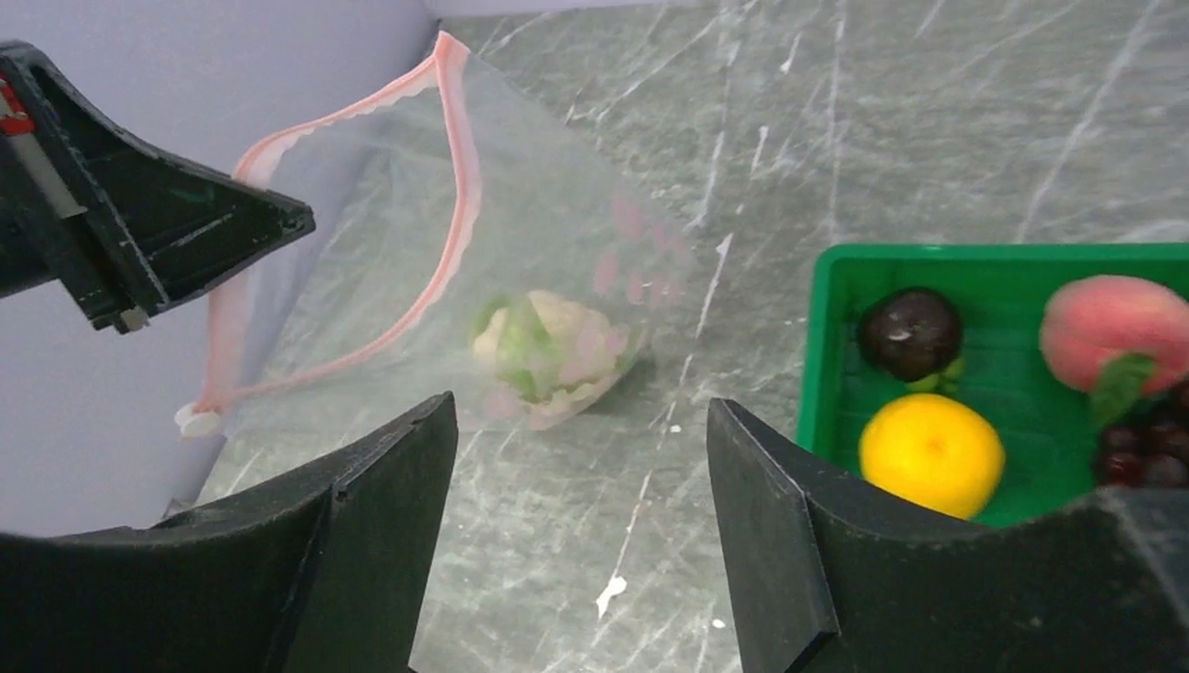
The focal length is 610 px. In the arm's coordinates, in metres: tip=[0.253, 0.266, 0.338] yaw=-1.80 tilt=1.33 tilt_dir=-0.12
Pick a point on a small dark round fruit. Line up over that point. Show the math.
Small dark round fruit: pixel (910, 328)
Where the gripper would land: (799, 541)
Gap right in the image ≈ 0.093 m
Gap up in the image ≈ 0.118 m
Image right, in the arm's axes = (cos(yaw), sin(yaw)) = (cos(-1.80), sin(-1.80)) = (-0.227, -0.974)
Image up, in the arm's axes = (-sin(yaw), cos(yaw)) = (0.974, -0.227)
Move = gap right * image right + gap up * image up = 0.093 * (-0.227, -0.974) + 0.118 * (0.974, -0.227) = (0.094, -0.117) m
Target = tip + move = (0.253, 0.266) + (0.094, -0.117) = (0.347, 0.149) m
Length of the move = sqrt(0.094^2 + (-0.117)^2) = 0.150 m
Lined up already (within 0.02 m)? 0.150 >= 0.02, so no
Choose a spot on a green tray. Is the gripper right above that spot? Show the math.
Green tray: pixel (1001, 279)
Where the gripper would land: (799, 541)
Gap right in the image ≈ 0.154 m
Gap up in the image ≈ 0.151 m
Image right, in the arm's axes = (cos(yaw), sin(yaw)) = (cos(-1.80), sin(-1.80)) = (-0.227, -0.974)
Image up, in the arm's axes = (-sin(yaw), cos(yaw)) = (0.974, -0.227)
Move = gap right * image right + gap up * image up = 0.154 * (-0.227, -0.974) + 0.151 * (0.974, -0.227) = (0.112, -0.184) m
Target = tip + move = (0.253, 0.266) + (0.112, -0.184) = (0.365, 0.082) m
Length of the move = sqrt(0.112^2 + (-0.184)^2) = 0.215 m
Lined up (within 0.02 m)? 0.215 >= 0.02, so no
